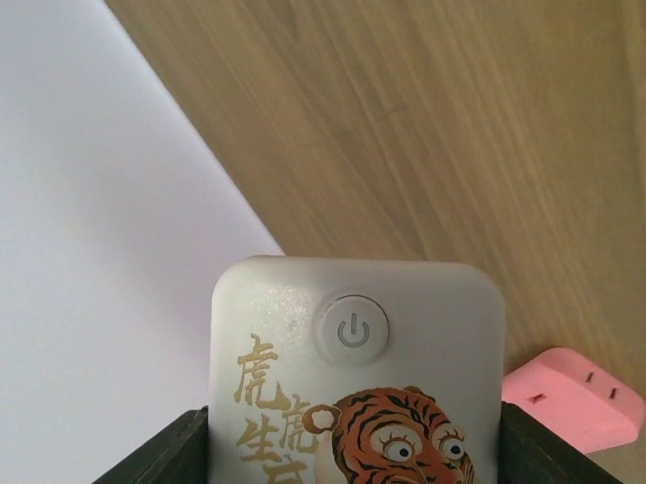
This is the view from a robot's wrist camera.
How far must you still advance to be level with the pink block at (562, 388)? roughly 100 mm
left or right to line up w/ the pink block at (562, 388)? right
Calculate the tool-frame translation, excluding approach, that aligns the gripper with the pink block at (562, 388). 104 mm to the right; 72 mm down
